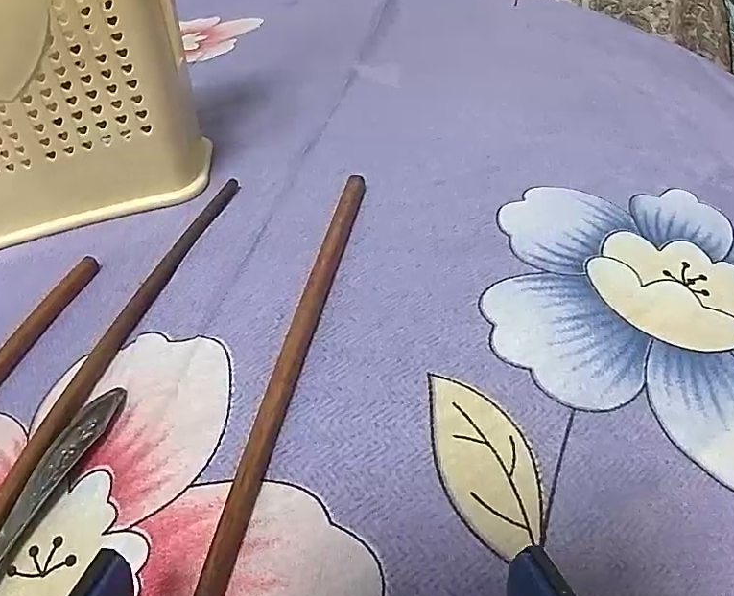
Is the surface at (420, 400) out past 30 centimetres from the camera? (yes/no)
no
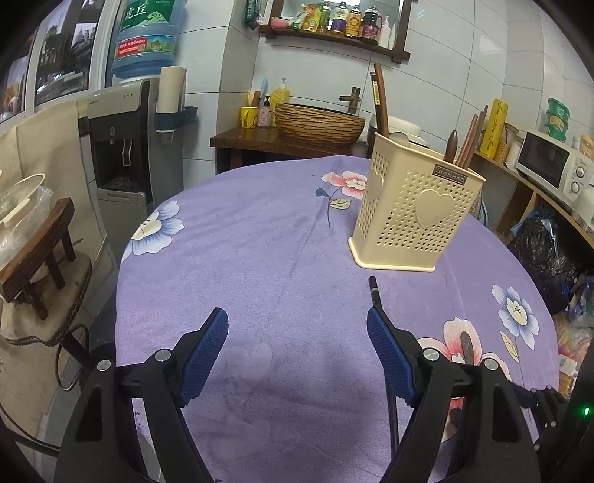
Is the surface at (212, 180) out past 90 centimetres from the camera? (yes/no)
no
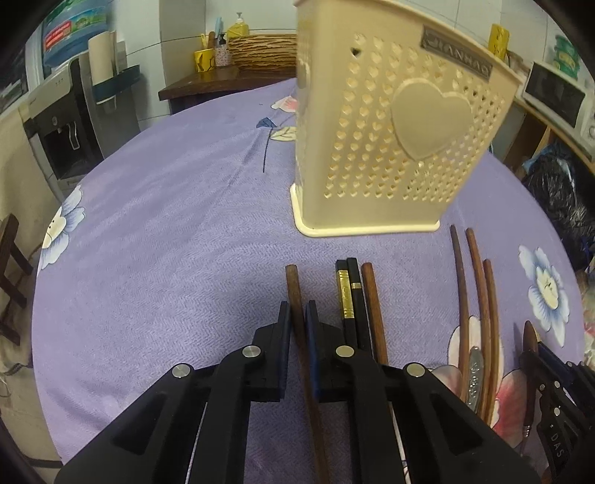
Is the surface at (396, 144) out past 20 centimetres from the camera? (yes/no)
no
